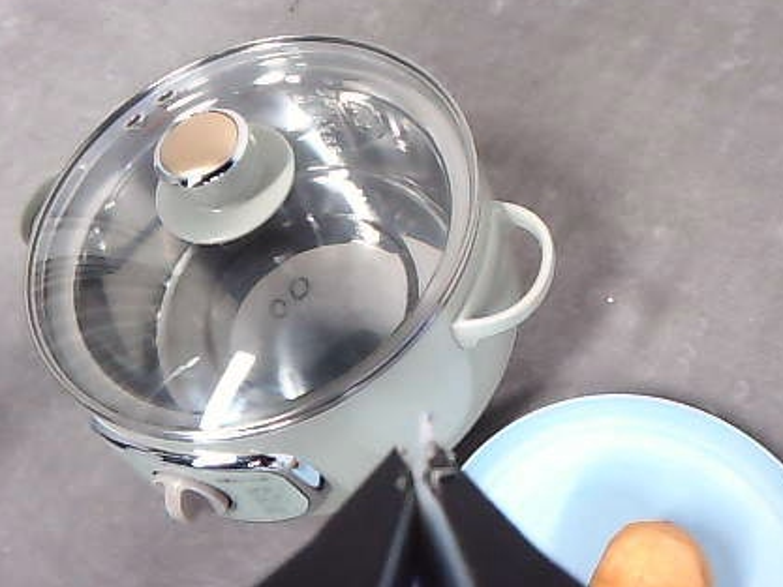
camera proximity the plate vs the lid ... the lid
the lid_width ... 23.8 centimetres
